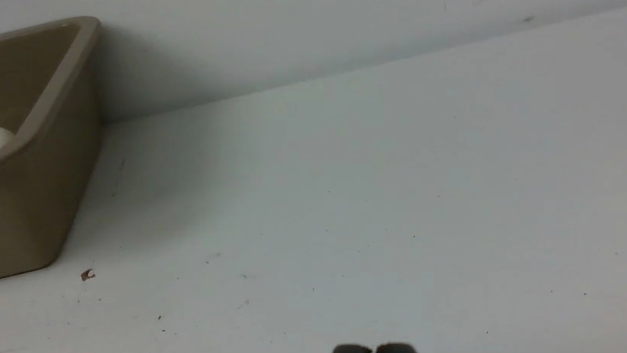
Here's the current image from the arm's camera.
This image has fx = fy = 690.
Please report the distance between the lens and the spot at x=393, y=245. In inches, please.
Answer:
15.0 inches.
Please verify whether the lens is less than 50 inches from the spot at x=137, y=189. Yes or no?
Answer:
Yes.
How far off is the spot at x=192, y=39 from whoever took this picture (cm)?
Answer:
57.1 centimeters.
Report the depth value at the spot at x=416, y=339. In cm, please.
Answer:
31.9 centimeters.
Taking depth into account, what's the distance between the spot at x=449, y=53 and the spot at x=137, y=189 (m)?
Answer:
0.269 meters.
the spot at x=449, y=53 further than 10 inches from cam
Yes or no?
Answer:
Yes.
